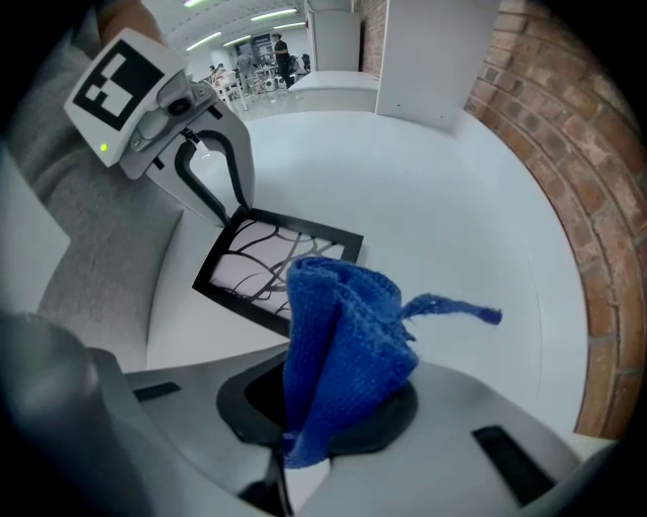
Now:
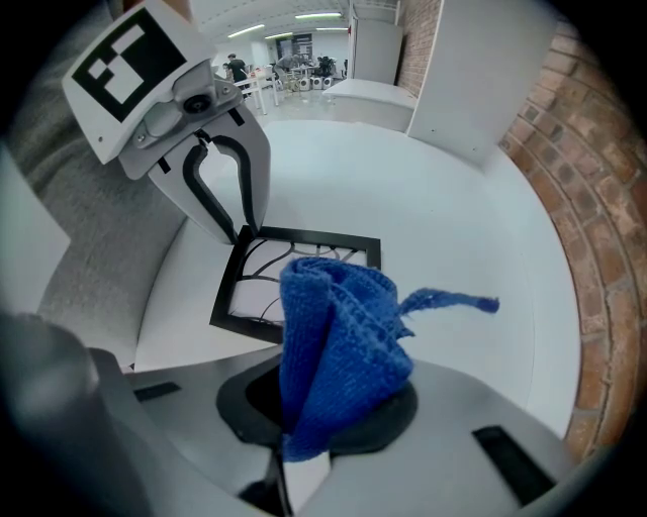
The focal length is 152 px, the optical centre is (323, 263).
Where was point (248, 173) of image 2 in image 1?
[233, 159]
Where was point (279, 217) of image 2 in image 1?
[267, 200]
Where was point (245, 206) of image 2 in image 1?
[235, 188]
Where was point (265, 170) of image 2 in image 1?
[248, 154]
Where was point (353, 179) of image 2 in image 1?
[329, 158]
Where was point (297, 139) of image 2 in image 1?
[273, 133]
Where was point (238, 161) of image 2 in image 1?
[223, 151]
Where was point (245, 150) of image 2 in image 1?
[227, 139]
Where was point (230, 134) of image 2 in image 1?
[212, 128]
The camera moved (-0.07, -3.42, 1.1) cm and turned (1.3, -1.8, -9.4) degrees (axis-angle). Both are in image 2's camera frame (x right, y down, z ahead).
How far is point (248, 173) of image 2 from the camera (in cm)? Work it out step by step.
Match in image 1: (233, 159)
Lens distortion: too large to triangulate
Depth by eye ≈ 11.3 cm
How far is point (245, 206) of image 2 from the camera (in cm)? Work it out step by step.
Match in image 1: (235, 188)
Lens distortion: too large to triangulate
Depth by eye ≈ 12.7 cm
